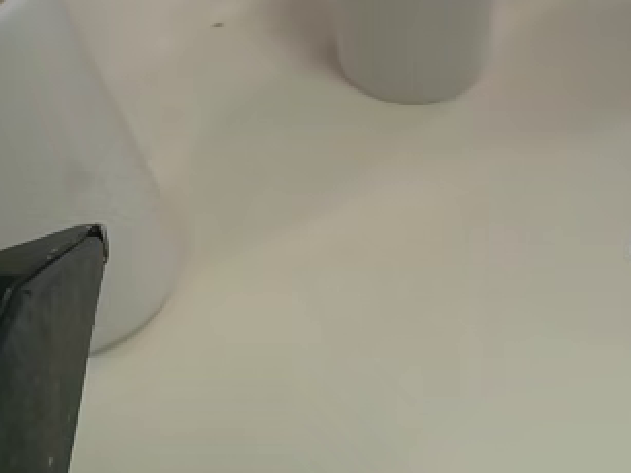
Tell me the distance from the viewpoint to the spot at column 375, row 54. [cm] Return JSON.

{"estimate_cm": 35.8}

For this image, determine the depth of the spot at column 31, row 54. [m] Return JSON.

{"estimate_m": 0.223}

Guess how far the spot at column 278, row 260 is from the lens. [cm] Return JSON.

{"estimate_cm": 32.4}

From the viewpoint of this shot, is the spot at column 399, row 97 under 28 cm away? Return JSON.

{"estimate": false}

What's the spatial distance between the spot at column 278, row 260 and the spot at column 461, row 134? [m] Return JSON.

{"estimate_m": 0.102}

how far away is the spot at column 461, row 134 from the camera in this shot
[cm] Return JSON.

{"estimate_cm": 35.9}

